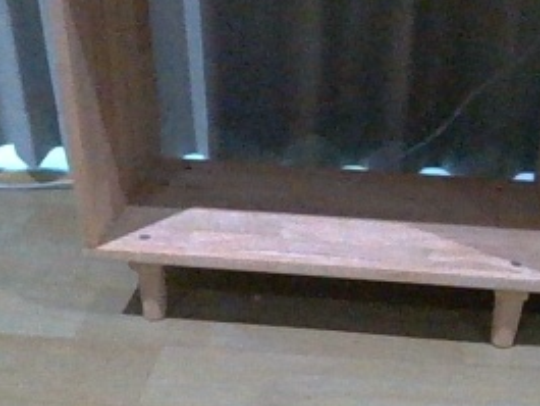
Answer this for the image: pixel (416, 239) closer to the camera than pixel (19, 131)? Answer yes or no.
Yes.

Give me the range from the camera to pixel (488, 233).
1.061 meters.

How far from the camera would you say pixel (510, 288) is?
0.969 meters.

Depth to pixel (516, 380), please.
0.934 meters.

